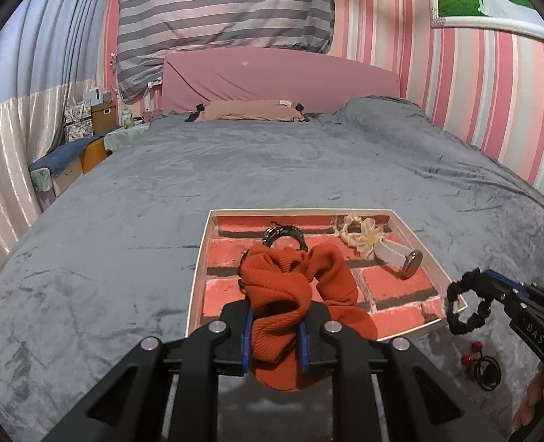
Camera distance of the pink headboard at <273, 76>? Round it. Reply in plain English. Looking through the camera, the pink headboard at <273, 76> is about 146 cm away.
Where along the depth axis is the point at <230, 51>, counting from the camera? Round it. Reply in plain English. The z-distance from the camera to the point at <230, 51> is 134 cm.
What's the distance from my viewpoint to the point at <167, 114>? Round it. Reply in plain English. In this image, the depth of the point at <167, 114> is roughly 144 cm.
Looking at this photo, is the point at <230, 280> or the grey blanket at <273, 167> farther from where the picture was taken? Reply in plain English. Ranking the point at <230, 280> and the grey blanket at <273, 167> by depth, the farther comes out as the grey blanket at <273, 167>.
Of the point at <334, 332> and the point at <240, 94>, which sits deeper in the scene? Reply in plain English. In this photo, of the point at <334, 332> and the point at <240, 94>, the more distant one is the point at <240, 94>.
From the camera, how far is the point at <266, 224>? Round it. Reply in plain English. Looking through the camera, the point at <266, 224> is about 37 cm away.
